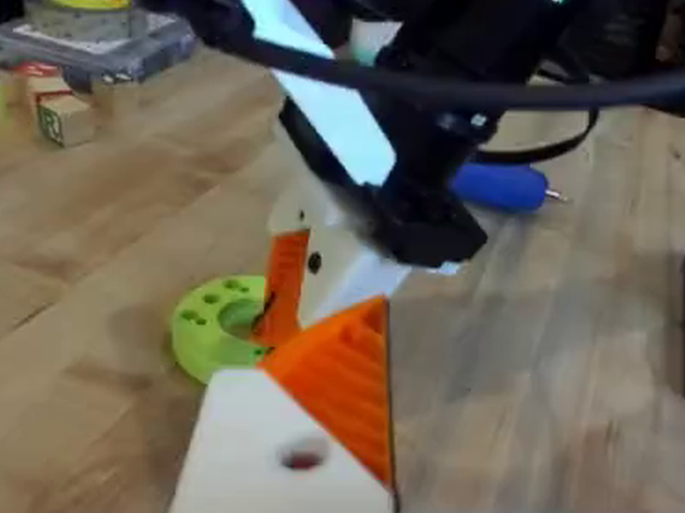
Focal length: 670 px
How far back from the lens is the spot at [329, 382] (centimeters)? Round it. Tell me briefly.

Looking through the camera, the spot at [329, 382] is about 15 centimeters away.

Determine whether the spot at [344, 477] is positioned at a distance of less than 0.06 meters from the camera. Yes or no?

No.

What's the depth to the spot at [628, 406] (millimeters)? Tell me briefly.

From the lens, the spot at [628, 406] is about 404 millimeters away.

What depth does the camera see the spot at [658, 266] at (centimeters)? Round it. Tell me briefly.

From the lens, the spot at [658, 266] is about 55 centimeters away.

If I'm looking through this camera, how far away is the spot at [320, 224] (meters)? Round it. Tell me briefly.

Relative to the camera, the spot at [320, 224] sits at a depth of 0.30 meters.

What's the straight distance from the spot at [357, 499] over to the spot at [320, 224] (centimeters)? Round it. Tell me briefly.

From the spot at [357, 499] to the spot at [320, 224] it is 19 centimeters.

